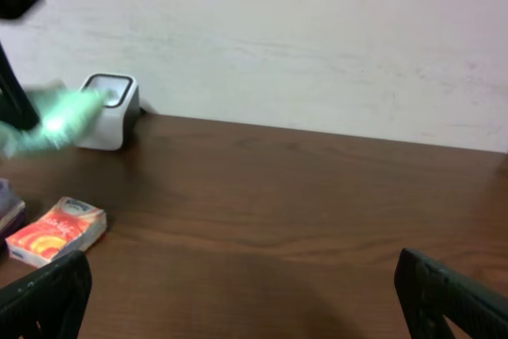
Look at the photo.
In gripper-forward terms, how far away is the orange-and-white Kleenex tissue pack from the tips? approximately 16.5 centimetres
You're trying to reach the orange-and-white Kleenex tissue pack. Move left or right? left
